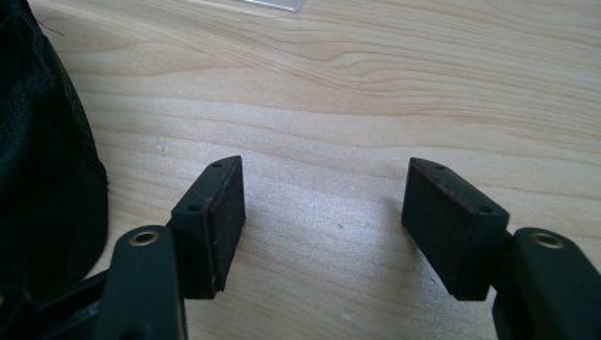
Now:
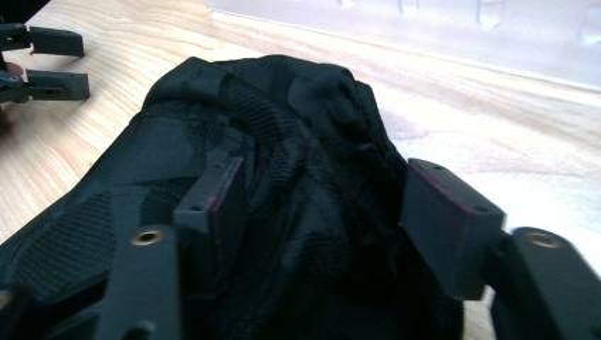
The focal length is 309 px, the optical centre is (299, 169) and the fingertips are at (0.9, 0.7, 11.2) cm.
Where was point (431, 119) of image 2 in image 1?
[135, 32]
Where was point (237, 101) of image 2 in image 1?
out of view
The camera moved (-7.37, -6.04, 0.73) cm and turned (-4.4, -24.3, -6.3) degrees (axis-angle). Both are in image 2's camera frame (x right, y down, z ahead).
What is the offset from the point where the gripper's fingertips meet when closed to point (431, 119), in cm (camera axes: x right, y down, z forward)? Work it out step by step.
Match in image 1: (135, 32)
Lens distortion: small
Corrected for the turn = (135, 32) rotated by (4.4, 24.3, 6.3) degrees = (292, 10)
Shift in x = 292 - 431 = -139 px
Pixels from centre = 292 - 299 = -7 px
Depth = (focal length · move right - pixels from centre · move ahead) / shift = (309 · (-7.37) - (-7) · 0.73) / (-139) = (-2277.33 - (-5.11)) / (-139) = -2272.22 / (-139) = 16.3 cm
Right of the camera = (x - centre x) · depth / focal length = (431 - 299) · 16.3 / 309 = 7.0 cm
Down from the camera = (y - centre y) · depth / focal length = (119 - 169) · 16.3 / 309 = -2.6 cm
From the fingertips = (right, down, depth) - fingertips = (7.0, -2.6, 16.3) - (0.9, 0.7, 11.2) = (6.1, -3.3, 5.1) cm
Between the fingers? no
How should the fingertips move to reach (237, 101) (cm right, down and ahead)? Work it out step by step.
Match in image 1: out of view, so can't triangulate
Depth by eye ≈ 11.4 cm
Right of the camera = (x - centre x) · depth / focal length = (237 - 299) · 11.4 / 309 = -2.3 cm
Down from the camera = (y - centre y) · depth / focal length = (101 - 169) · 11.4 / 309 = -2.5 cm
From the fingertips = (right, down, depth) - fingertips = (-2.3, -2.5, 11.4) - (0.9, 0.7, 11.2) = (-3.2, -3.2, 0.2) cm
Between the fingers? no
